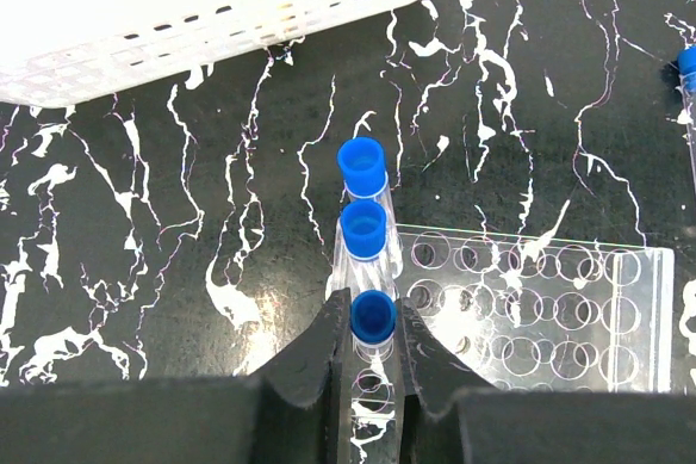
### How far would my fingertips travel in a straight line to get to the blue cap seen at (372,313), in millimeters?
10

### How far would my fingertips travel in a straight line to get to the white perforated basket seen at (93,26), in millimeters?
108

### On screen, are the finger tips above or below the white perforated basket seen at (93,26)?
below

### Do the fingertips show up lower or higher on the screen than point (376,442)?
higher

